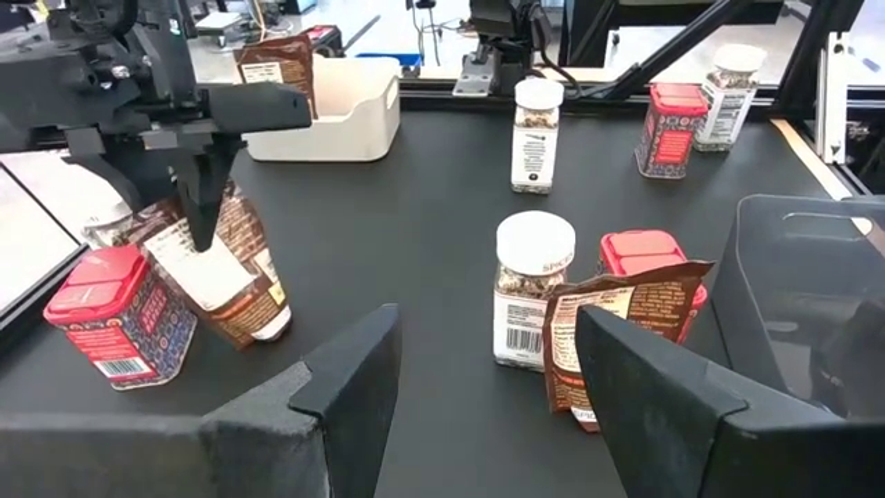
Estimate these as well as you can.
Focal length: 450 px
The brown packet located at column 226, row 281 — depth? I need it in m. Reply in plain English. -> The depth of the brown packet located at column 226, row 281 is 0.301m.
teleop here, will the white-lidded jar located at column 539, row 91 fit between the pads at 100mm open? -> Yes
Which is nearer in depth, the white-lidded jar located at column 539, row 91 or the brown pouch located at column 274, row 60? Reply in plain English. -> From the camera's viewpoint, the closer of the white-lidded jar located at column 539, row 91 and the brown pouch located at column 274, row 60 is the white-lidded jar.
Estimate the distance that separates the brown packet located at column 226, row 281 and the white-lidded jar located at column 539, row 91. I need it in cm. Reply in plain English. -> The distance separating the brown packet located at column 226, row 281 and the white-lidded jar located at column 539, row 91 is roughly 31.7cm.
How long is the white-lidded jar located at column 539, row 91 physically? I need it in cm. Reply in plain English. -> Physically, the white-lidded jar located at column 539, row 91 is about 11.2cm in length.
